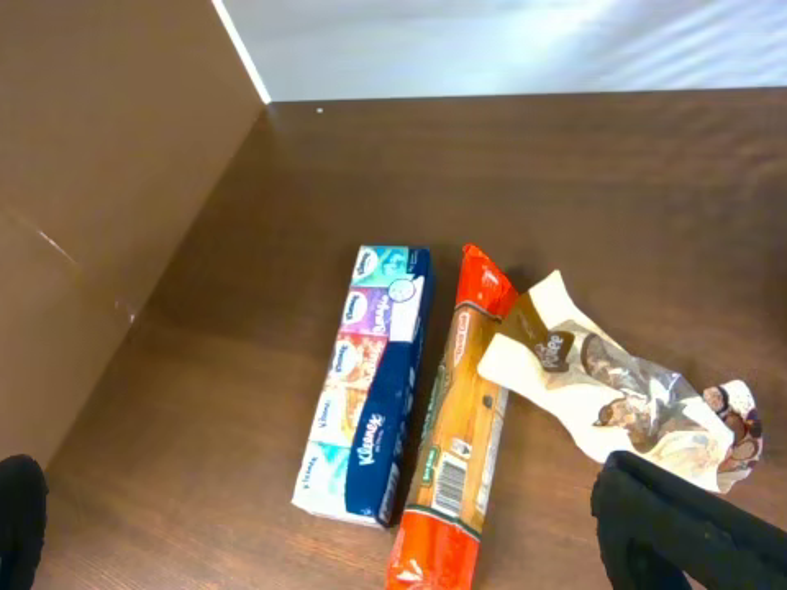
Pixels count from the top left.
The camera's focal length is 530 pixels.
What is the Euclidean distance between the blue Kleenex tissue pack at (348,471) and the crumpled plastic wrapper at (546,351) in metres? 0.195
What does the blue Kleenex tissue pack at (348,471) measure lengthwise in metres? 0.266
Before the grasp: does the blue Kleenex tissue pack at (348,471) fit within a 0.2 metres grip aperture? yes
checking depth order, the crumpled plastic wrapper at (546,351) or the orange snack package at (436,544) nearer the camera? orange snack package
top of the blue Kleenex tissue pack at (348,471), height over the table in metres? 0.054
